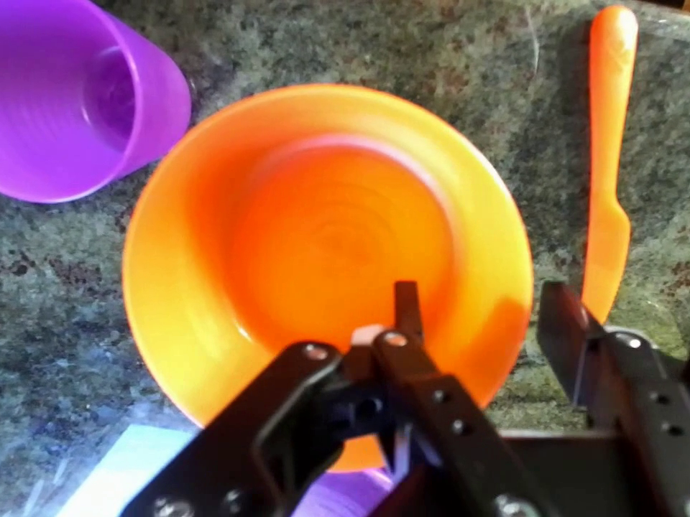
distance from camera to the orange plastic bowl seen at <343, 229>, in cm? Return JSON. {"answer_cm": 18.1}
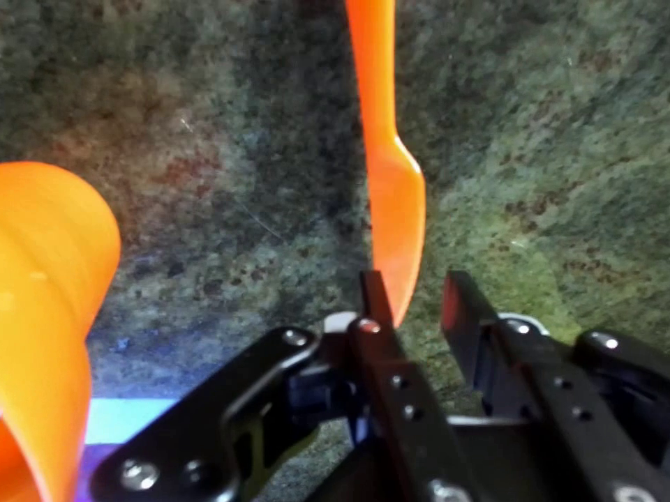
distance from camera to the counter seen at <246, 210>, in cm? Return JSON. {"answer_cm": 19.8}
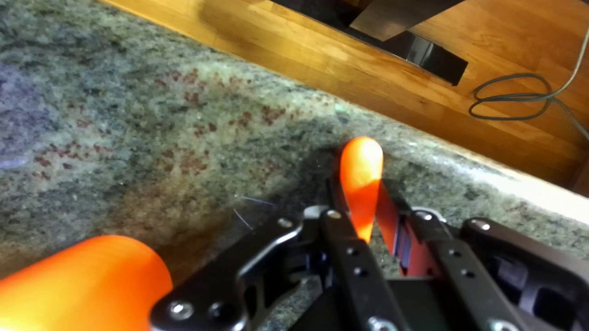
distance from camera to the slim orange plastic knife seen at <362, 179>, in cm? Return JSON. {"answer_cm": 15.8}
